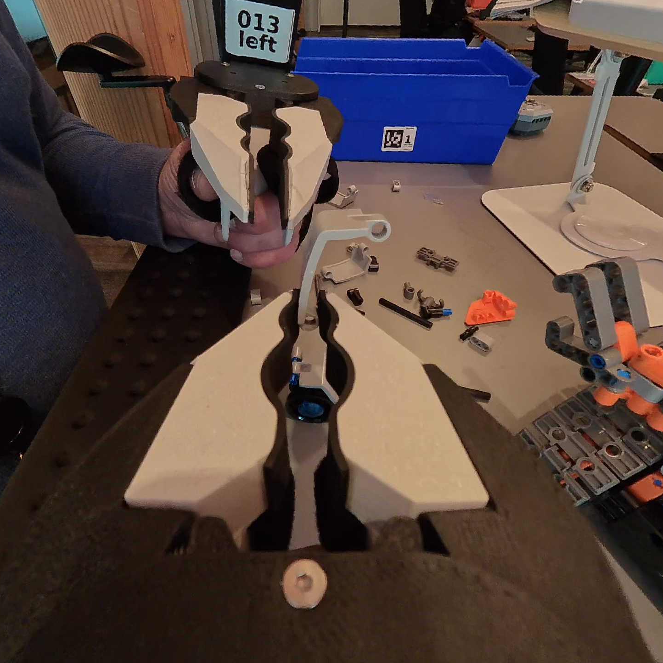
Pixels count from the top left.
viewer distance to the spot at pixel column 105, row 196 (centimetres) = 28.2
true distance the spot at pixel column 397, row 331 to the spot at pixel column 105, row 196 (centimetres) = 25.4
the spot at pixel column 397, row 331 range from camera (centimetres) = 28.9
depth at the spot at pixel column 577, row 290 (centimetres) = 15.0
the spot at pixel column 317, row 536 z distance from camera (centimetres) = 18.7
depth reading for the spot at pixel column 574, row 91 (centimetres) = 244.9
